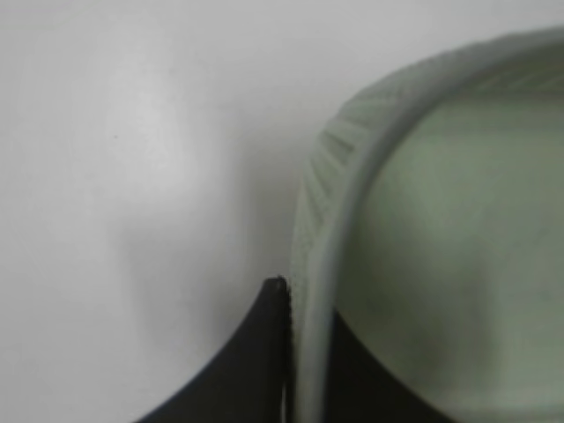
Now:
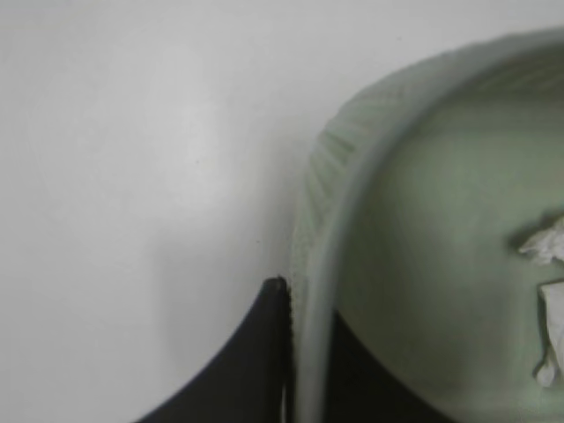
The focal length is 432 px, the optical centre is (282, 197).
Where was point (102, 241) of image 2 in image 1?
[29, 238]
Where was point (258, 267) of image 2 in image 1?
[200, 247]
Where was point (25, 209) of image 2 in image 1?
out of view
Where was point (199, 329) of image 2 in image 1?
[146, 316]
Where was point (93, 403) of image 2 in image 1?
[45, 405]
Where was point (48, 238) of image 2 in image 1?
out of view
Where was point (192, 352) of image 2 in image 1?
[142, 341]
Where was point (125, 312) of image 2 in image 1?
[65, 309]
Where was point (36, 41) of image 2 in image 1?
out of view
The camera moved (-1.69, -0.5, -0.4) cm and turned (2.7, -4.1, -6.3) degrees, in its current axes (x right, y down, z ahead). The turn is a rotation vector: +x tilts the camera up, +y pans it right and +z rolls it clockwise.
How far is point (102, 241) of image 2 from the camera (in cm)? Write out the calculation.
Same point in image 1: (29, 238)
Lens distortion: small
Without the rotation = (29, 238) rotated by (-2.7, 4.1, 6.3) degrees = (64, 231)
Shift in x = 64 - 102 = -38 px
Pixels from centre = 64 - 282 = -218 px
Depth = (focal length × move right - pixels from centre × move ahead) / shift = (432 × (-1.69) - (-218) × (-0.4)) / (-38) = (-730.08 - 87.2) / (-38) = -817.28 / (-38) = 21.5 cm
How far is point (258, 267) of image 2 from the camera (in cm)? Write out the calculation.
Same point in image 1: (200, 247)
Lens distortion: small
Without the rotation = (200, 247) rotated by (-2.7, 4.1, 6.3) degrees = (225, 259)
Shift in x = 225 - 258 = -33 px
Pixels from centre = 225 - 282 = -57 px
Depth = (focal length × move right - pixels from centre × move ahead) / shift = (432 × (-1.69) - (-57) × (-0.4)) / (-33) = (-730.08 - 22.8) / (-33) = -752.88 / (-33) = 22.8 cm
